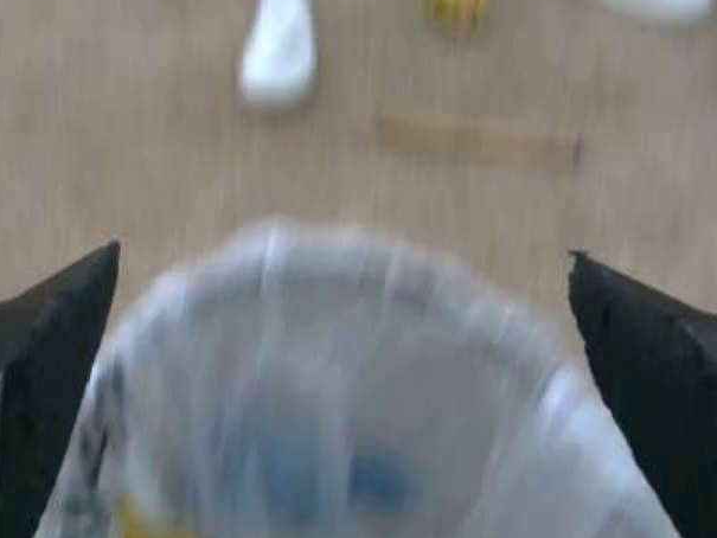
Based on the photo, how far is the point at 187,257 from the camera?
0.629 meters

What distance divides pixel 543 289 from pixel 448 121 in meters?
0.230

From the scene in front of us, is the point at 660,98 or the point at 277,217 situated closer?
the point at 277,217

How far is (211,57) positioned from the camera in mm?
836

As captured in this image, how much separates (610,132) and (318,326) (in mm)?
593

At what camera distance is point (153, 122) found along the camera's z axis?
748 millimetres

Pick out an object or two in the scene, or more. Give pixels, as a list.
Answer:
- bin (347, 417)

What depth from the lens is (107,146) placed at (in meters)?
0.718

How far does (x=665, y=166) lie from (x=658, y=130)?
5.5cm

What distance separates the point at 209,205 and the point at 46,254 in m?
0.187

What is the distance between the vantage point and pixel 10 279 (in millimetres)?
597

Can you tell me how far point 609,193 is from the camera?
70.6 cm

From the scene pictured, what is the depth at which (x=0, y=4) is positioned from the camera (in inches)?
35.62

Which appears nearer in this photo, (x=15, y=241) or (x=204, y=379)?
(x=204, y=379)

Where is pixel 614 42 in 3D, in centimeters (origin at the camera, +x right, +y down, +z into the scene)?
(37.2, -24.9, 88.6)

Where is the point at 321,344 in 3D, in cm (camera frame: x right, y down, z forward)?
(-2.1, 3.1, 31.6)

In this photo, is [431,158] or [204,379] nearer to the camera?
[204,379]

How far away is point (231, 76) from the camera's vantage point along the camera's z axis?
31.93 inches
